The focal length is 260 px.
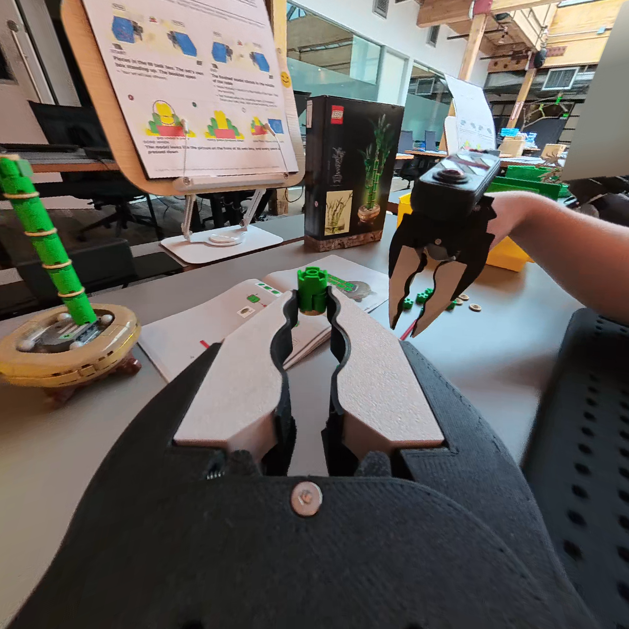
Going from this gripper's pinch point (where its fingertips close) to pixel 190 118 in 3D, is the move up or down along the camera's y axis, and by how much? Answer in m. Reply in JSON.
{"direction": "up", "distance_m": 0.287}

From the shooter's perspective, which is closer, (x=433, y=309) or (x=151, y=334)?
(x=433, y=309)

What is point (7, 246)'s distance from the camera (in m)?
2.214

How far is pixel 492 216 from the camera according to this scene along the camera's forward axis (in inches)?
9.50

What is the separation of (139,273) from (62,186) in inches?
50.02

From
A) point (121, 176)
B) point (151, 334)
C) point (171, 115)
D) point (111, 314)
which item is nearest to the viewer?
point (111, 314)

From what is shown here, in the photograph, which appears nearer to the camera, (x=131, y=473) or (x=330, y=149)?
(x=131, y=473)

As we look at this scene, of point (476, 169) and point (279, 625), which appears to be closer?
point (279, 625)

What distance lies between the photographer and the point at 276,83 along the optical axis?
0.488 m

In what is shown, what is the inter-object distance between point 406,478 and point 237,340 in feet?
0.219

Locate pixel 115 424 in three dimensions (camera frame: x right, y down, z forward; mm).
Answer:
(-167, 92, 222)

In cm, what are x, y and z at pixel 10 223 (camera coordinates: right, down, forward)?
(-306.5, -91.8, 266.4)

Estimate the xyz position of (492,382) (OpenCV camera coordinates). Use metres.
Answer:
(0.192, 0.073, 0.285)

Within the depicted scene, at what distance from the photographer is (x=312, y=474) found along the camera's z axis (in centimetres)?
20.1

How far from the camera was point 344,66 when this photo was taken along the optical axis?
482.5cm

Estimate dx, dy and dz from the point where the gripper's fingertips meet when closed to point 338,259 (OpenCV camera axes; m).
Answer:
(0.050, -0.098, 0.386)

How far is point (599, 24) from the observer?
4.660 metres

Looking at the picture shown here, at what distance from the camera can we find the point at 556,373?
28.7 centimetres

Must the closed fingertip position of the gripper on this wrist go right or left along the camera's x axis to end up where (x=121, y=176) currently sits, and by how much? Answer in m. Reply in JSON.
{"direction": "left", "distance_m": 0.993}

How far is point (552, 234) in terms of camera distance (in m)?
0.297

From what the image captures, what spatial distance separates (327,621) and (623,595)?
0.215 metres

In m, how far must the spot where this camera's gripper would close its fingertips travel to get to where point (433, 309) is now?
0.193

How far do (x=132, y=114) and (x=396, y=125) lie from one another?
0.454m

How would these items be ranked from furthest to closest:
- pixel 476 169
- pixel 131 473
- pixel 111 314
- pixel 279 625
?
pixel 111 314 → pixel 476 169 → pixel 131 473 → pixel 279 625

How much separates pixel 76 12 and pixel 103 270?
307mm

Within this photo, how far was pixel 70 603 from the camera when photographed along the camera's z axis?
3.9cm

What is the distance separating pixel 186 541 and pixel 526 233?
1.317 feet
